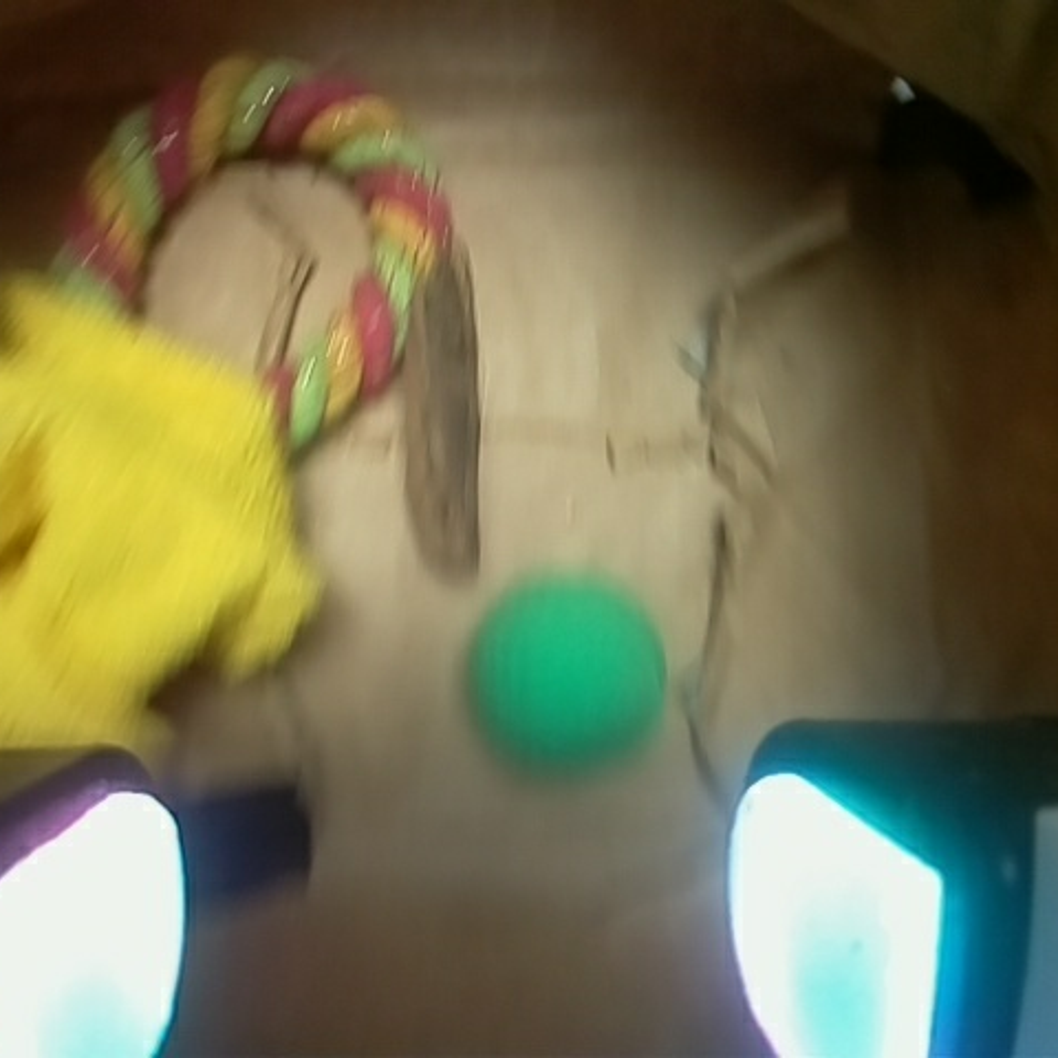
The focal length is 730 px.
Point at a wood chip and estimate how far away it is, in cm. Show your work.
Location: (444, 417)
Edge pixels: (440, 256), (440, 574)
Apparent span = 574 − 256 = 318 px
True span ≈ 7.1 cm
Distance = focal length × true span ÷ apparent span = 730 × 7.1 ÷ 318 = 16.3 cm
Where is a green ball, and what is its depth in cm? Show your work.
Location: (567, 671)
Edge pixels: (468, 675), (664, 675)
Apparent span = 664 − 468 = 196 px
True span ≈ 4.0 cm
Distance = focal length × true span ÷ apparent span = 730 × 4.0 ÷ 196 = 14.9 cm
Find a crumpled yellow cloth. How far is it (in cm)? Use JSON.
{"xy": [42, 532], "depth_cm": 11.1}
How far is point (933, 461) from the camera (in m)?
0.166
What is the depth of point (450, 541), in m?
0.168
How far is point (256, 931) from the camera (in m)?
0.166
